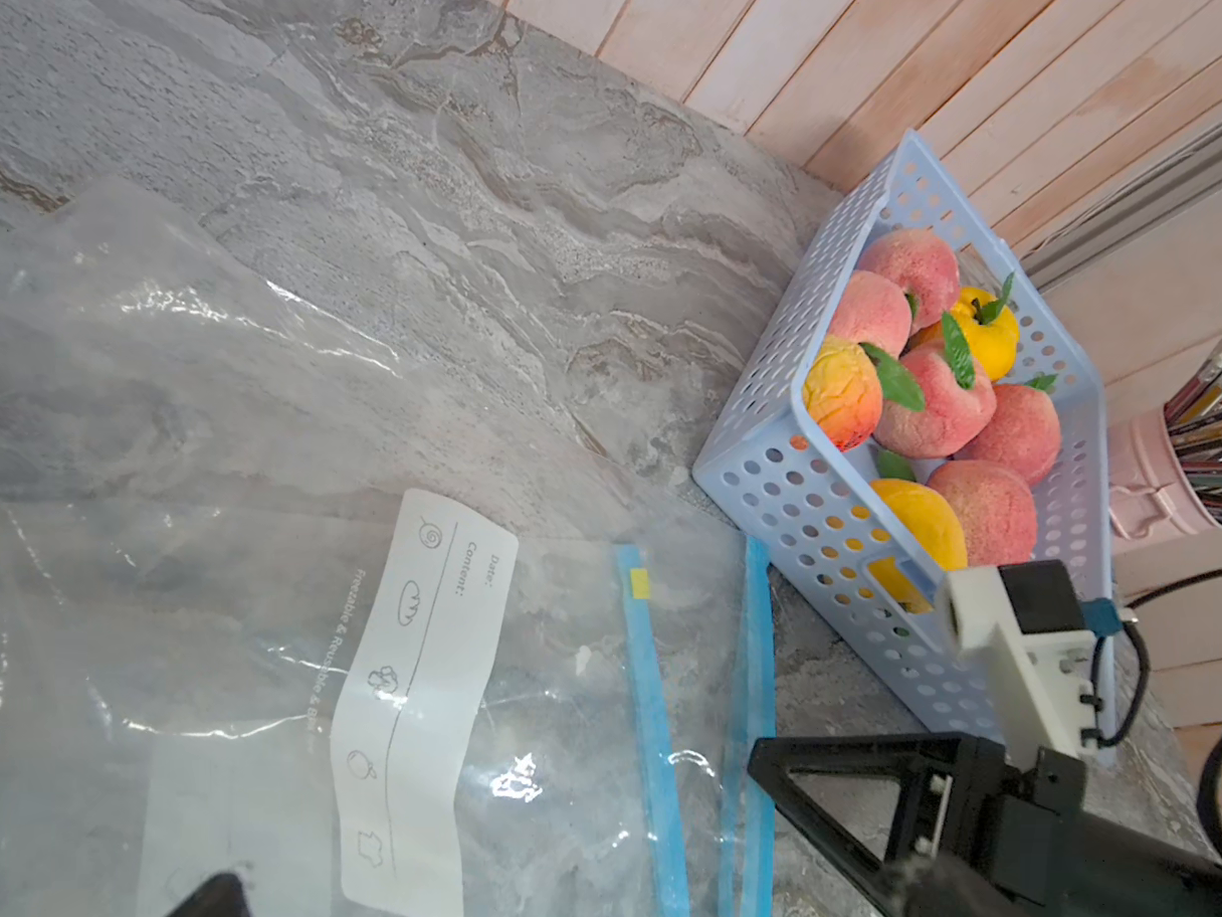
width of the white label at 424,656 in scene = 5cm.
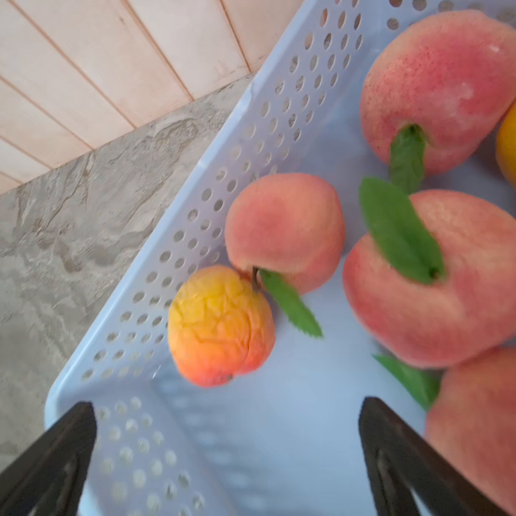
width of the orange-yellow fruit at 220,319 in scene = 6cm.
